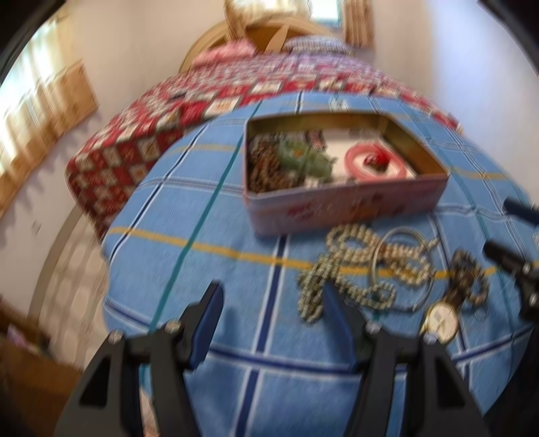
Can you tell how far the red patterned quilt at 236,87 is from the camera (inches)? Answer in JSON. {"result_in": 19.9}
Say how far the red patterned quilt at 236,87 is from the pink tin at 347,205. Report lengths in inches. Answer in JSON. {"result_in": 22.1}
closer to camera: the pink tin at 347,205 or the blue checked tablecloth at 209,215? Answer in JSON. {"result": "pink tin"}
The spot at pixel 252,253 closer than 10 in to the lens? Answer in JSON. {"result": true}
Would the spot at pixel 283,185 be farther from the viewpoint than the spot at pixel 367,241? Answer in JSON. {"result": true}
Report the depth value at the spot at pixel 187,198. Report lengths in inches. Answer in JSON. {"result_in": 8.2}
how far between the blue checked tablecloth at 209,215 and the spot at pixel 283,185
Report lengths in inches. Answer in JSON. {"result_in": 3.0}
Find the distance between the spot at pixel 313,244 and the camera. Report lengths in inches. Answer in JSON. {"result_in": 6.6}
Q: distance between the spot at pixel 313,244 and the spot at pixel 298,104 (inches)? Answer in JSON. {"result_in": 11.8}
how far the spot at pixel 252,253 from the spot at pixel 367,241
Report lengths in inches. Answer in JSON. {"result_in": 3.8}
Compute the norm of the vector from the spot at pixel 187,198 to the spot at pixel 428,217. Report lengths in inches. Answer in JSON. {"result_in": 10.0}
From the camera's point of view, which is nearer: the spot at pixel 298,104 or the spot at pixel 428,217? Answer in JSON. {"result": "spot at pixel 428,217"}
